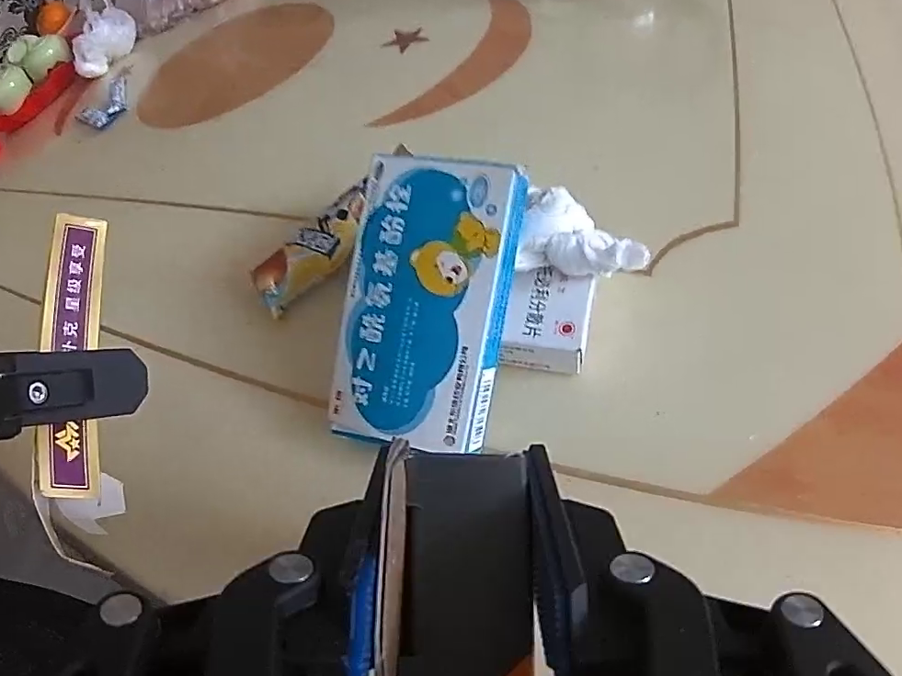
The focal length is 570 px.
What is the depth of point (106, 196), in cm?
37.5
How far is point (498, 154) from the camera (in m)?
0.306
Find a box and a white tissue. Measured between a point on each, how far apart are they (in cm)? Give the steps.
Box: at (429, 284), depth: about 20.6 cm
White tissue: at (557, 234), depth: about 21.5 cm
Difference in the image plane: about 5.3 cm
Depth difference = 21.5 - 20.6 = 0.9 cm
Total distance = sqrt(difference in the image plane^2 + depth difference^2) = sqrt(5.3^2 + 0.9^2) = 5.4 cm
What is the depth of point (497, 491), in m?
0.107
